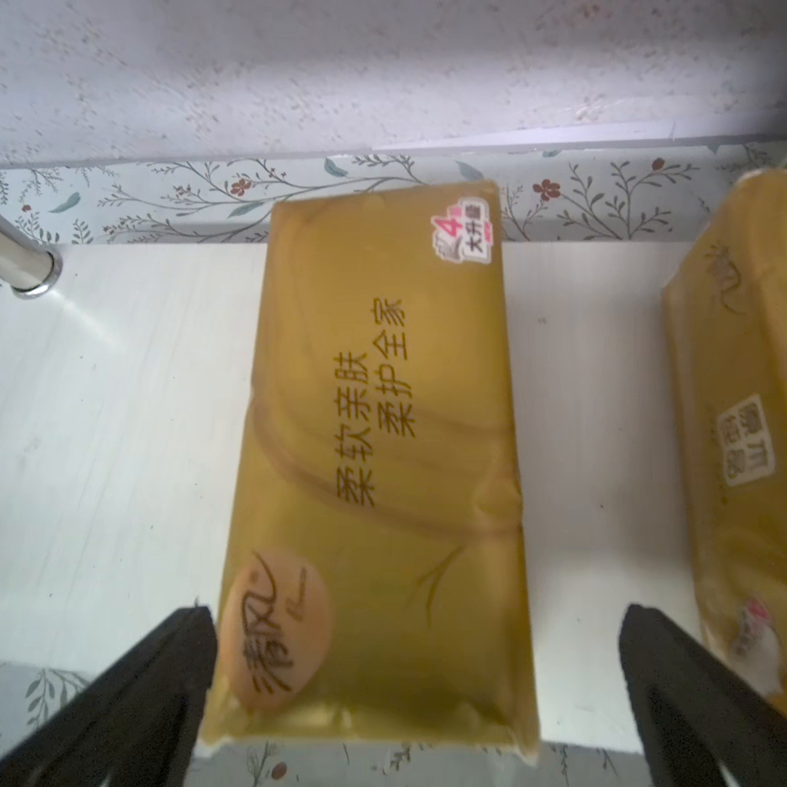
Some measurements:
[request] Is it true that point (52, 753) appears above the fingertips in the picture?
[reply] no
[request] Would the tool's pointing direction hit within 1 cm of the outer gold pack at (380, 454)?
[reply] no
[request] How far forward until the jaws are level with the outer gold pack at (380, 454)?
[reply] 34 mm
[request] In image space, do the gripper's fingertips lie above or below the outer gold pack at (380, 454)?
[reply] below
